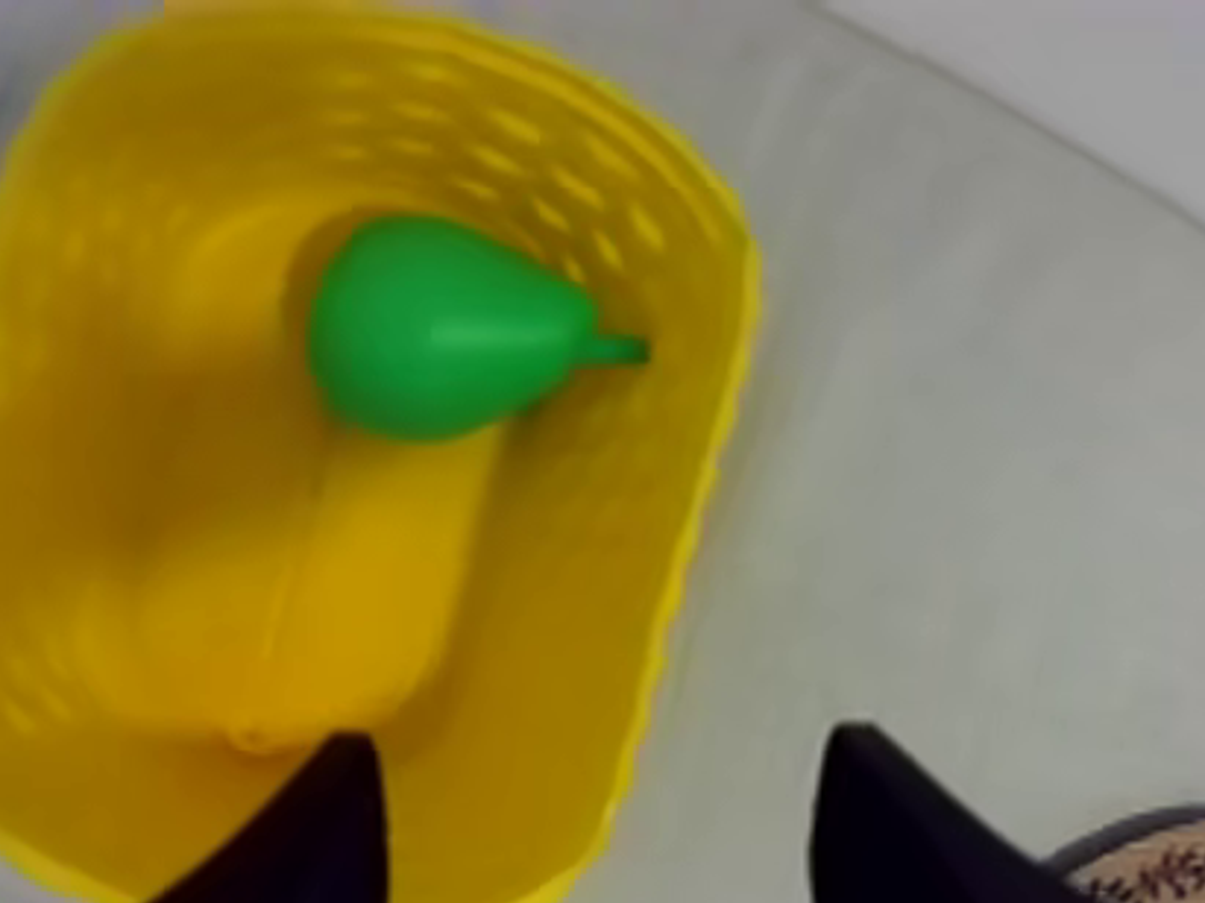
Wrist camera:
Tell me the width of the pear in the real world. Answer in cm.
7.3cm
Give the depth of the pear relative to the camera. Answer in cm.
29.5cm
